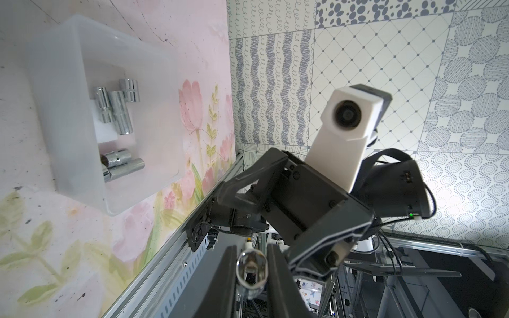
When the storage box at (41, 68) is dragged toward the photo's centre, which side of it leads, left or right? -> Right.
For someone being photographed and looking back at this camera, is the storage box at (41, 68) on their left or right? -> Right.
